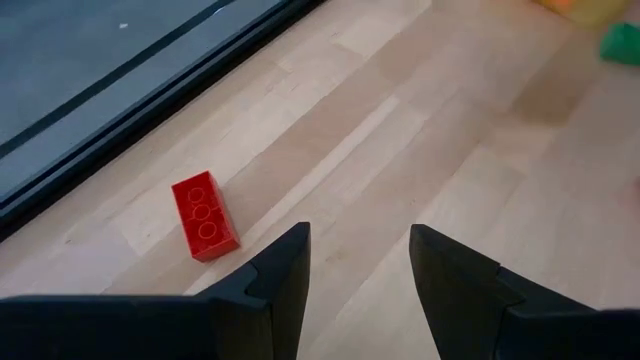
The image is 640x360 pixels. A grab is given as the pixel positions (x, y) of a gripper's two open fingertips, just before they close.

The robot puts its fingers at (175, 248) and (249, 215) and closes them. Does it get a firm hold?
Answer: Yes

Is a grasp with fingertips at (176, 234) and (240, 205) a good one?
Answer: Yes

